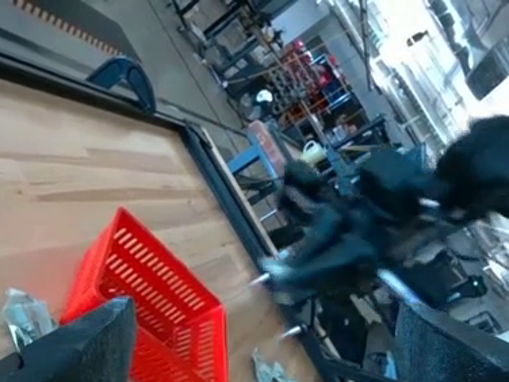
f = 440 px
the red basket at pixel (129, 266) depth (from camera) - 16 inches
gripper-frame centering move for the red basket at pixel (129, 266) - left: 4 inches, down: 4 inches
